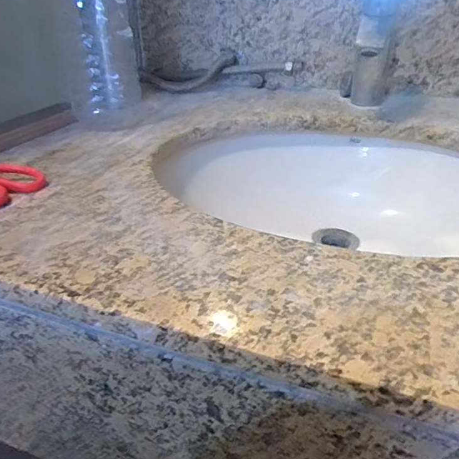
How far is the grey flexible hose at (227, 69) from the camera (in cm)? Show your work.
Edges: (139, 76), (296, 63)
Real span: about 27.2 cm
Span in pixels = sqrt((296 - 139)^2 + (76 - 63)^2) = 158 px
Focal length: about 430 px
Depth = focal length * real span / span in pixels = 430 * 27.2 / 158 = 74.0 cm
